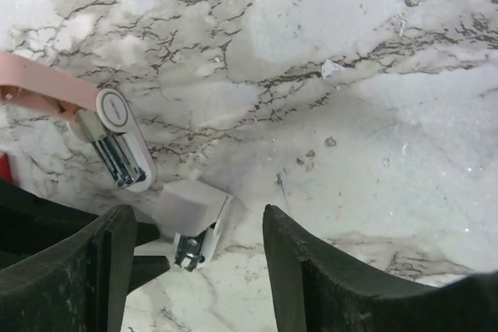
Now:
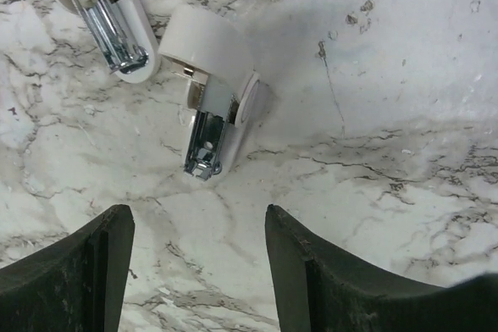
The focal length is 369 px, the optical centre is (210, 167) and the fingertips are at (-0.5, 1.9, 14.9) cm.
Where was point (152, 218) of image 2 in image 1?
[149, 289]
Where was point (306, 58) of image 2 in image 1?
[267, 184]
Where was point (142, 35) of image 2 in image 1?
[141, 160]
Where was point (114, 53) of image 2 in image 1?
[119, 171]
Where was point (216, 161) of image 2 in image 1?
[200, 255]
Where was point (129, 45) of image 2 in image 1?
[131, 168]
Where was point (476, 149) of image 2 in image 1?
[397, 257]
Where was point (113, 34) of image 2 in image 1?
[118, 159]
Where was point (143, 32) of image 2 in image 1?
[142, 157]
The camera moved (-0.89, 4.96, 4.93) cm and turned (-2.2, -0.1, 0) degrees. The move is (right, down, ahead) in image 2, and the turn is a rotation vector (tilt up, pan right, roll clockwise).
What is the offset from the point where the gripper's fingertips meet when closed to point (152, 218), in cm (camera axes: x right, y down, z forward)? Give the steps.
Match in image 1: (149, 289)
Lens distortion: small
Corrected for the turn = (149, 289) rotated by (2.2, 0.1, 0) degrees = (150, 273)
Disparity in y = 273 − 218 = 55 px
Pixels from centre = 273 − 167 = 106 px
Depth = (focal length × move down − pixels from centre × move ahead) / disparity = (369 × 4.96 − 106 × 4.93) / 55 = (1830.24 − 522.58) / 55 = 1307.66 / 55 = 23.8 cm
Right of the camera = (x − centre x) × depth / focal length = (152 − 210) × 23.8 / 369 = -3.7 cm
Down from the camera = (y − centre y) × depth / focal length = (218 − 167) × 23.8 / 369 = 3.3 cm
From the fingertips = (right, down, depth) − fingertips = (-3.7, 3.3, 23.8) − (-0.5, 1.9, 14.9) = (-3.2, 1.4, 8.9) cm
Between the fingers? no
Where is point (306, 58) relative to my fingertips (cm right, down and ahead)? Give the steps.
Match in image 1: (267, 184)
Lens distortion: small
Corrected for the turn = (267, 184) rotated by (2.2, 0.1, 0) degrees = (268, 170)
Disparity in y = 170 − 58 = 112 px
Pixels from centre = 170 − 167 = 3 px
Depth = (focal length × move down − pixels from centre × move ahead) / disparity = (369 × 4.96 − 3 × 4.93) / 112 = (1830.24 − 14.79) / 112 = 1815.45 / 112 = 16.2 cm
Right of the camera = (x − centre x) × depth / focal length = (306 − 210) × 16.2 / 369 = 4.2 cm
Down from the camera = (y − centre y) × depth / focal length = (58 − 167) × 16.2 / 369 = -4.8 cm
From the fingertips = (right, down, depth) − fingertips = (4.2, -4.8, 16.2) − (-0.5, 1.9, 14.9) = (4.7, -6.7, 1.3) cm
Between the fingers? no
